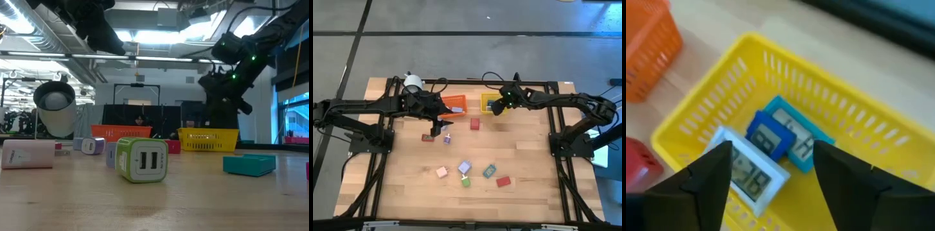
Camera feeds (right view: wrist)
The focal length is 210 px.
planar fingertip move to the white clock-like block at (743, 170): left 0.02 m, down 0.04 m
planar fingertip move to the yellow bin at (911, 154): right 0.09 m, down 0.01 m
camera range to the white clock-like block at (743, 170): 0.15 m
